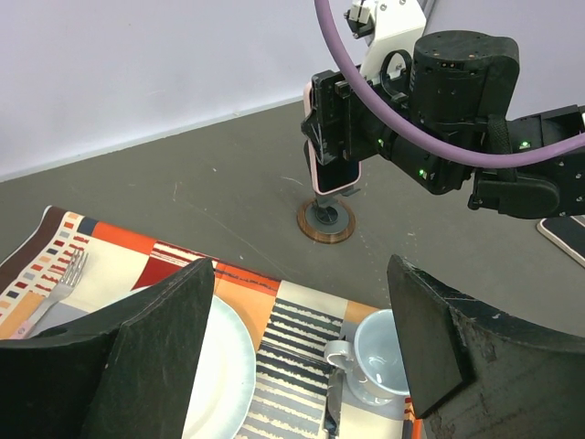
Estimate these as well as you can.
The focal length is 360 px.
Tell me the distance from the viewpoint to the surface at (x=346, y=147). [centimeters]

~37.6 cm

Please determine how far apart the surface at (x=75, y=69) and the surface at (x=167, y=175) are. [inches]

~8.0 in

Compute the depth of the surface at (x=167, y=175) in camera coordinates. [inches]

~23.6 in

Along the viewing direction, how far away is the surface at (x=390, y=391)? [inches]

~13.0 in

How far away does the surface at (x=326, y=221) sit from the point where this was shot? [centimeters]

~56.2 cm

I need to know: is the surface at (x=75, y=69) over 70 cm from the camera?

Nope

